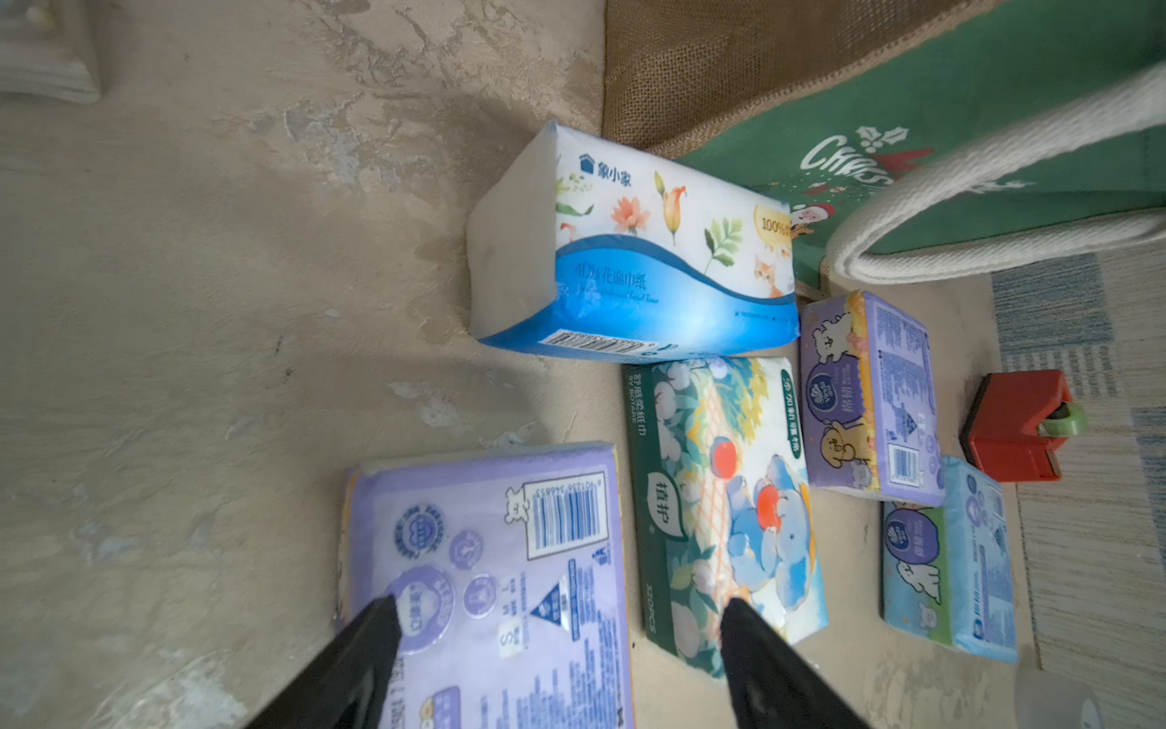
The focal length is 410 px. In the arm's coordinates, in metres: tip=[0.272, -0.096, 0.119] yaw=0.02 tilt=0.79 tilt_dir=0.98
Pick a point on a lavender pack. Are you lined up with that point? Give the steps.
Lavender pack: pixel (479, 523)
Going straight down, the gripper lands at: (496, 539)
Gap right in the image ≈ -0.006 m
Gap up in the image ≈ 0.004 m
Image right, in the arm's axes = (cos(yaw), sin(yaw)) = (cos(0.02), sin(0.02)) = (1.000, 0.020)
Image up, in the arm's axes = (-sin(yaw), cos(yaw)) = (-0.020, 1.000)
Move = gap right * image right + gap up * image up = -0.006 * (1.000, 0.020) + 0.004 * (-0.020, 1.000) = (-0.006, 0.004) m
Target = tip + move = (0.272, -0.096) + (-0.006, 0.004) = (0.266, -0.092) m
Length of the move = sqrt((-0.006)^2 + 0.004^2) = 0.007 m
Lined up (within 0.02 m)? 0.007 < 0.02, so yes
